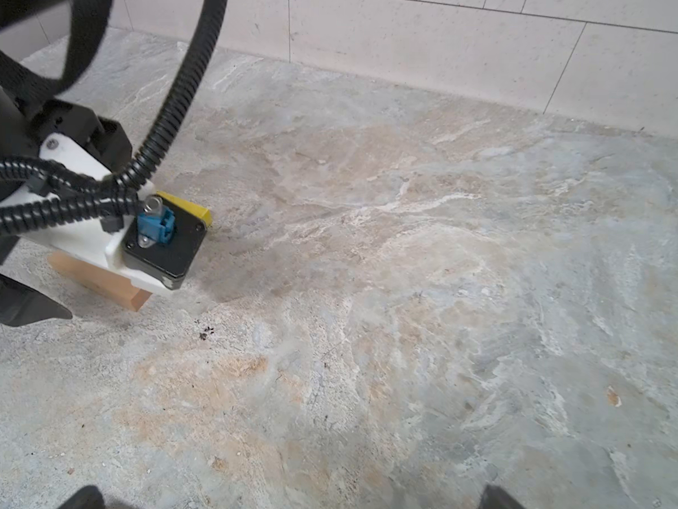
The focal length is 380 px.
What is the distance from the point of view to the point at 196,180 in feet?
1.213

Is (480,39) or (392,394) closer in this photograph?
(392,394)

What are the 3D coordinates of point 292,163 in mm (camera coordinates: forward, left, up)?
(390, 51, 84)

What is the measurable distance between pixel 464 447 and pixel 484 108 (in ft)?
1.189

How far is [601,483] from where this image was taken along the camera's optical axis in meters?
0.219

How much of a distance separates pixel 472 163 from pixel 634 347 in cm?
19.7

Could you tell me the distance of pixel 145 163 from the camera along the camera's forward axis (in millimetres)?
133

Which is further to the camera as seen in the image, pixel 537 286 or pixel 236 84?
pixel 236 84

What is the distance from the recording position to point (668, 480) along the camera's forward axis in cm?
22.4

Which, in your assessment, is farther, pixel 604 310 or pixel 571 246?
pixel 571 246

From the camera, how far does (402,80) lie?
50.4 centimetres

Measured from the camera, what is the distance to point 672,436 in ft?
0.788

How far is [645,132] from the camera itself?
449 mm

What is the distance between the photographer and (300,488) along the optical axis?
0.202 meters

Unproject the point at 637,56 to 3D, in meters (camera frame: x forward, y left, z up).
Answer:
(0.425, -0.279, 0.174)

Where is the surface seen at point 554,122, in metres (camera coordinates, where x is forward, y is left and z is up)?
(0.455, -0.224, 0.129)

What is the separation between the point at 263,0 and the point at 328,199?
1.043ft

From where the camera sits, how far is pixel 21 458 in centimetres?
19.6

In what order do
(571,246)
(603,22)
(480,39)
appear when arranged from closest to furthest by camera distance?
1. (571,246)
2. (603,22)
3. (480,39)

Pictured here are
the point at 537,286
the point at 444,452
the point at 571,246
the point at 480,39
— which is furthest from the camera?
the point at 480,39

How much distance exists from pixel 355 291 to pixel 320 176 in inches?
5.29

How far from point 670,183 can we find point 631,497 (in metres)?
0.284

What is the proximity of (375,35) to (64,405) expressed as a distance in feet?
1.580
